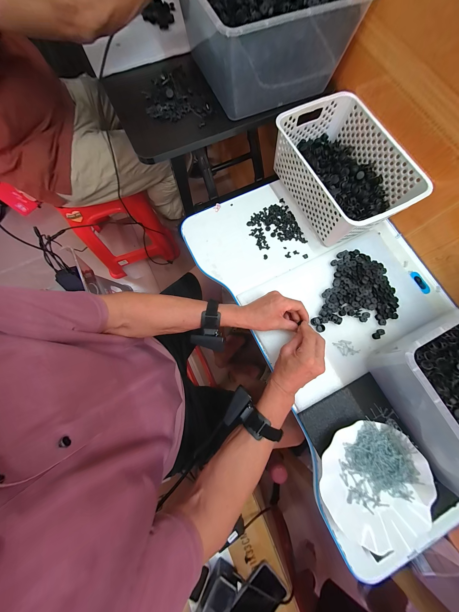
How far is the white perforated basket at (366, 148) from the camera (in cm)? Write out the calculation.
Edges: (303, 104), (381, 221)
Physical size ≈ 32.5 cm
Apparent size = √((381 − 303)² + (221 − 104)²) = 141 px
Focal length ≈ 200 px
Distance from the camera = focal length × physical size ÷ apparent size = 200 × 32.5 ÷ 141 = 46.1 cm
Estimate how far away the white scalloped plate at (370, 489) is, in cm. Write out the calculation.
Edges: (377, 422), (378, 556)
Physical size ≈ 23.2 cm
Apparent size = √((378 − 377)² + (556 − 422)²) = 134 px
Distance from the camera = focal length × physical size ÷ apparent size = 200 × 23.2 ÷ 134 = 34.6 cm
